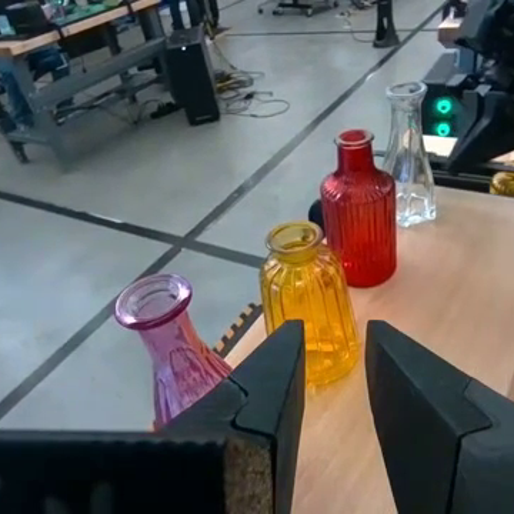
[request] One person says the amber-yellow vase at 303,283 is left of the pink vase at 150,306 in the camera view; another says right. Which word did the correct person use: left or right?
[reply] right
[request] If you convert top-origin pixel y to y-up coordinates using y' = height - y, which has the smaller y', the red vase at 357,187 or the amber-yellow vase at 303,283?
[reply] the amber-yellow vase
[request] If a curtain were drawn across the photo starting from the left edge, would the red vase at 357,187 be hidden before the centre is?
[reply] no
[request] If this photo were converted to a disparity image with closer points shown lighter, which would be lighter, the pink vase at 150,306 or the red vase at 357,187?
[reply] the pink vase
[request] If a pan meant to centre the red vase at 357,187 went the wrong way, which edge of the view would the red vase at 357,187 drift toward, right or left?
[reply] right
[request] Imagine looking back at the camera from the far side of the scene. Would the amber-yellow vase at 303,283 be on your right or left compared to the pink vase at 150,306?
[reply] left
